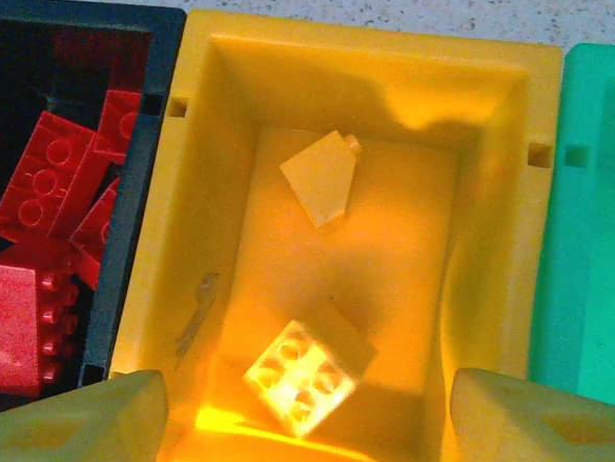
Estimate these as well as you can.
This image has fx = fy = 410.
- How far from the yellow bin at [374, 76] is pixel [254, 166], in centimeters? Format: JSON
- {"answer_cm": 8.2}
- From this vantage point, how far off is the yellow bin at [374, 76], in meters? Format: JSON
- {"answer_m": 0.143}
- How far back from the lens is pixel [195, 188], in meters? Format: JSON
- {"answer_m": 0.143}
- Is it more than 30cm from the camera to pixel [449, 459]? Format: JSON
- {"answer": false}
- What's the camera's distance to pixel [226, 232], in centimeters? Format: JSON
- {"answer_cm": 18.1}
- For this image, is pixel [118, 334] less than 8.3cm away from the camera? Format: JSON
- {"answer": false}
